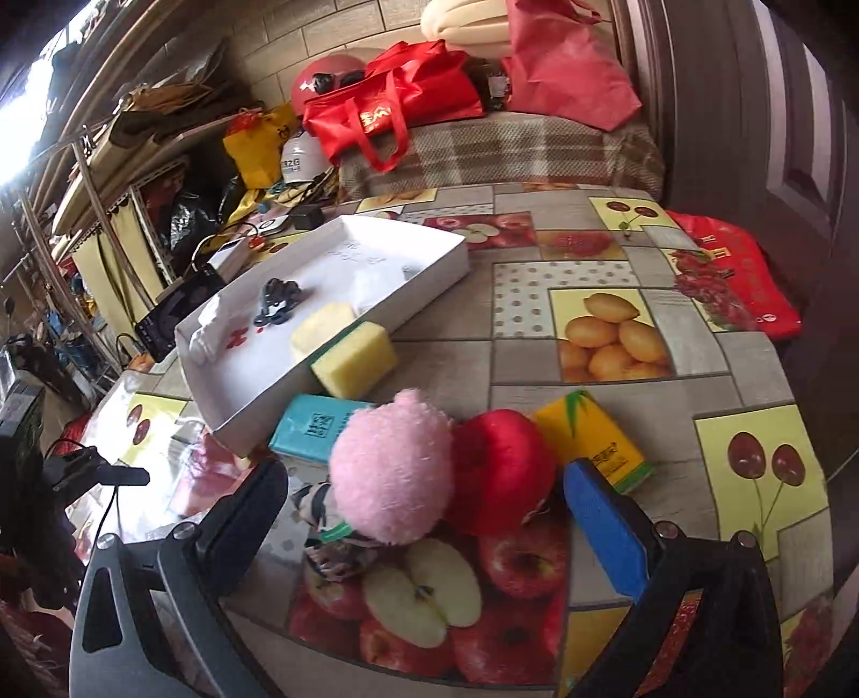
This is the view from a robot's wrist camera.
The estimated depth of the pink plush ball from the camera is 13.2 cm.
The estimated depth of the teal pack at (317, 427) from the camera is 21.2 cm.
The estimated depth of the yellow tissue pack at (596, 435) from the camera is 16.9 cm.
The estimated depth of the yellow-green sponge from the camera is 23.5 cm.
The estimated depth of the red plush apple from the camera is 14.4 cm.
The real width of the yellow-green sponge is roughly 4.4 cm.
